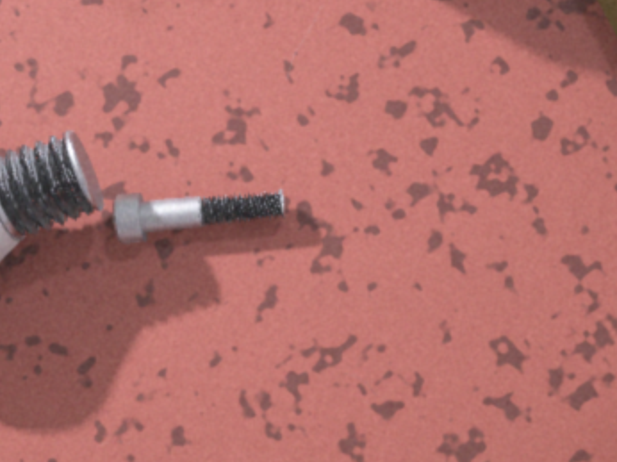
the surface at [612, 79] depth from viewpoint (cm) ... 28
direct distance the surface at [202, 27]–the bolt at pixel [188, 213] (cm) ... 7
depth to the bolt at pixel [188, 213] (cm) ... 26
